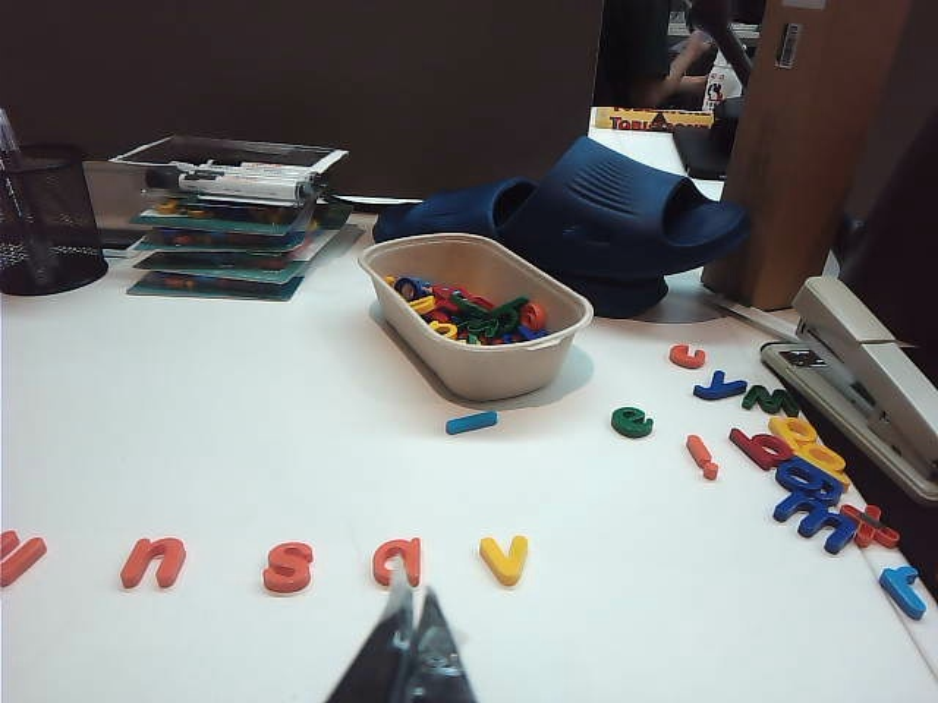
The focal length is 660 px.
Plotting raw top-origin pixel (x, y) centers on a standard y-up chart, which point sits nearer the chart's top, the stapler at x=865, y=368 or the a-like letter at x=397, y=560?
The a-like letter.
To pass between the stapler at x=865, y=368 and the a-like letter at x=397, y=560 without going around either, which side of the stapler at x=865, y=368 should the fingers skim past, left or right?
Left.
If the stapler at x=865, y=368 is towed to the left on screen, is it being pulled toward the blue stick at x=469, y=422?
Yes.
